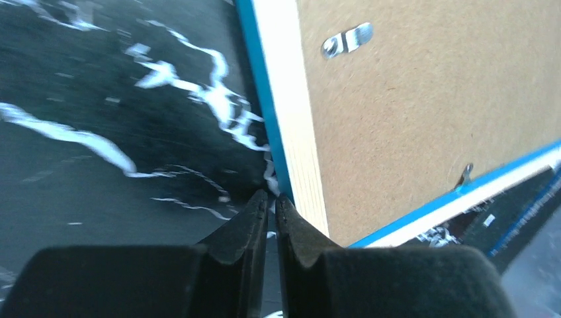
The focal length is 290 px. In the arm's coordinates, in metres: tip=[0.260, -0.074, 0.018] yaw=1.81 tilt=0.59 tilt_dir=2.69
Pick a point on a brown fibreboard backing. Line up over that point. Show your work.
Brown fibreboard backing: pixel (437, 101)
Spot straight below the gripper: (269, 194)
Error right in the image ≈ 0.109 m
Error up in the image ≈ 0.040 m
Image right, in the arm's axes = (cos(yaw), sin(yaw)) = (cos(1.81), sin(1.81)) = (-0.237, 0.972)
Image up, in the arm's axes = (-sin(yaw), cos(yaw)) = (-0.972, -0.237)
Move = error right * image right + error up * image up = 0.109 * (-0.237, 0.972) + 0.040 * (-0.972, -0.237) = (-0.065, 0.096) m
New position = tip + move = (0.260, -0.074) + (-0.065, 0.096) = (0.195, 0.022) m
Length of the move = sqrt((-0.065)^2 + 0.096^2) = 0.116 m
Already lined up (within 0.02 m)? 0.116 >= 0.02, so no
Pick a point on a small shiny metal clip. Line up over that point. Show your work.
Small shiny metal clip: pixel (347, 41)
Spot straight below the gripper: (269, 194)
Error right in the image ≈ 0.039 m
Error up in the image ≈ 0.074 m
Image right, in the arm's axes = (cos(yaw), sin(yaw)) = (cos(1.81), sin(1.81)) = (-0.237, 0.972)
Image up, in the arm's axes = (-sin(yaw), cos(yaw)) = (-0.972, -0.237)
Move = error right * image right + error up * image up = 0.039 * (-0.237, 0.972) + 0.074 * (-0.972, -0.237) = (-0.081, 0.020) m
New position = tip + move = (0.260, -0.074) + (-0.081, 0.020) = (0.179, -0.054) m
Length of the move = sqrt((-0.081)^2 + 0.020^2) = 0.083 m
Already lined up (within 0.02 m)? 0.083 >= 0.02, so no
